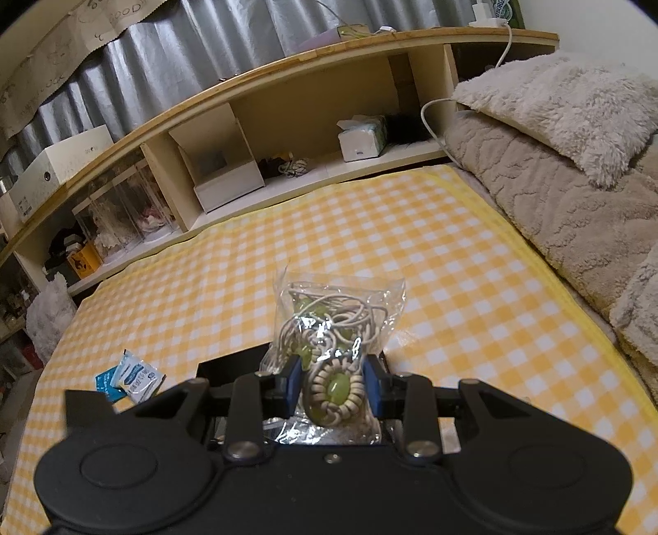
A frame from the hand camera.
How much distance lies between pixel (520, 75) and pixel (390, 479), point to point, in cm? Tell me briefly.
Around 57.9 cm, point to point.
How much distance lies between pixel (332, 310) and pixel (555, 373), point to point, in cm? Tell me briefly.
Around 24.9 cm, point to point.
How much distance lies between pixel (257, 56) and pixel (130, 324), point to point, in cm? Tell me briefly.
Around 79.2 cm, point to point.
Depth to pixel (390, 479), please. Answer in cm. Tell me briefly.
4.9 cm or so.
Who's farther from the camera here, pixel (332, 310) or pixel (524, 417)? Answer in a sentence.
Pixel (332, 310) is more distant.
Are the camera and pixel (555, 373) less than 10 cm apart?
No.
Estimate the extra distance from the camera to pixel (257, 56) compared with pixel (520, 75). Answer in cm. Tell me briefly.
Close to 33.9 cm.
